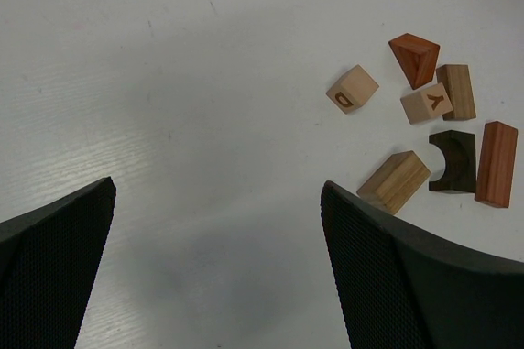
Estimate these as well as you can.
Prompt: On the horizontal interval spanning the centers of the tan cube @ (354, 89) and the reddish-brown bar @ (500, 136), which end, right or left, is the tan cube @ (354, 89) at?
Response: Left.

Prompt: If an outpainting tool extended the scene outward past the reddish-brown bar, away from the tan cube @ (354, 89), which border would grow, left or right?
Response: Right.

